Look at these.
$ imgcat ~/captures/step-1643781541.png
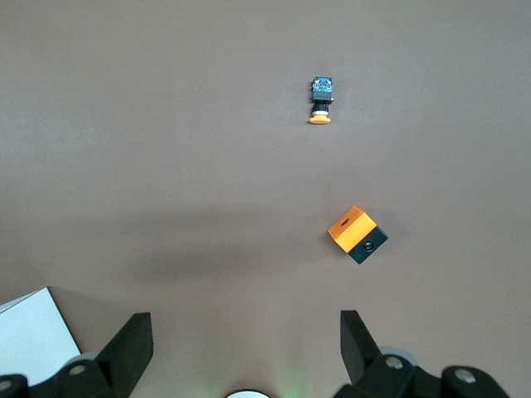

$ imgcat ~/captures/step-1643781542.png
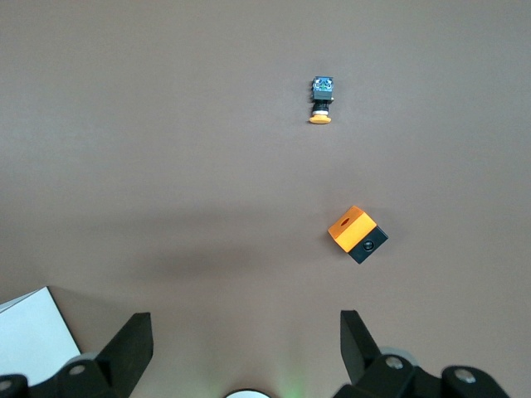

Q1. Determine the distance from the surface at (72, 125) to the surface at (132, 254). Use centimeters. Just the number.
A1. 27.6

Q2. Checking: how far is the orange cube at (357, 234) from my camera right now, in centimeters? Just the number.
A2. 55.9

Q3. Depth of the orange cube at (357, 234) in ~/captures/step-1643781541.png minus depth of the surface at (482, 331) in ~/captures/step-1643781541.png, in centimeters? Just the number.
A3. -10.3

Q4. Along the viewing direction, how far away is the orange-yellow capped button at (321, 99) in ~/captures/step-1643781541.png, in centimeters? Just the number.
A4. 56.9

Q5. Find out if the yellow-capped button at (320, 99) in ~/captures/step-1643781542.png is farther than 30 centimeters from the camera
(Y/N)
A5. Y

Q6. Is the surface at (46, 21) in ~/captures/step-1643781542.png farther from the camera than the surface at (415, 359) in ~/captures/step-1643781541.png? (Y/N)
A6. N

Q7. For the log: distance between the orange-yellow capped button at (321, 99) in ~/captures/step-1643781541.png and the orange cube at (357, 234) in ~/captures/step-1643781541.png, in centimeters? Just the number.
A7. 24.7

